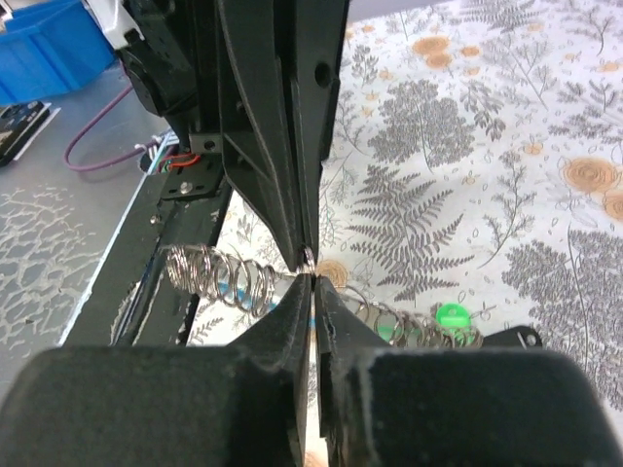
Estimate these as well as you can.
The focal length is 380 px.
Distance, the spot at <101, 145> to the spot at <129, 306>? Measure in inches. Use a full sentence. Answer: Between the spot at <101, 145> and the spot at <129, 306>, the distance is 12.7 inches.
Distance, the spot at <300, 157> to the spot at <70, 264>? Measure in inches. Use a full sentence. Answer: Between the spot at <300, 157> and the spot at <70, 264>, the distance is 14.5 inches.
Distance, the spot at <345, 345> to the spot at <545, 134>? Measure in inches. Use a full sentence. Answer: Between the spot at <345, 345> and the spot at <545, 134>, the distance is 14.1 inches.
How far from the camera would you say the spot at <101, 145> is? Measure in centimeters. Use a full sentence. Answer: The spot at <101, 145> lies at roughly 55.6 centimeters from the camera.
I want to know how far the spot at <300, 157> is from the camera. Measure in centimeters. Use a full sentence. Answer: The range from the camera to the spot at <300, 157> is 15.7 centimeters.
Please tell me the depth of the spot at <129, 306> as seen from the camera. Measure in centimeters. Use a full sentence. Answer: In camera coordinates, the spot at <129, 306> has a depth of 34.8 centimeters.
